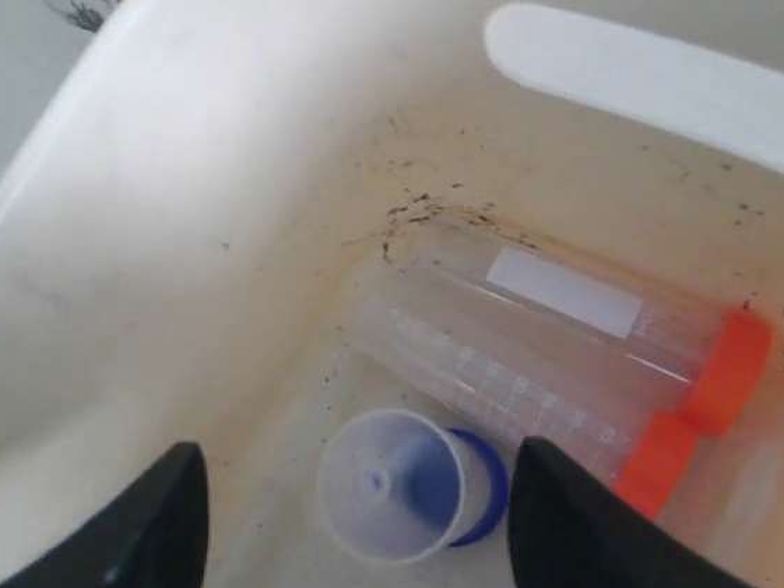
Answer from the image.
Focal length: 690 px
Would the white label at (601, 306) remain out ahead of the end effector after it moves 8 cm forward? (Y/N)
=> Y
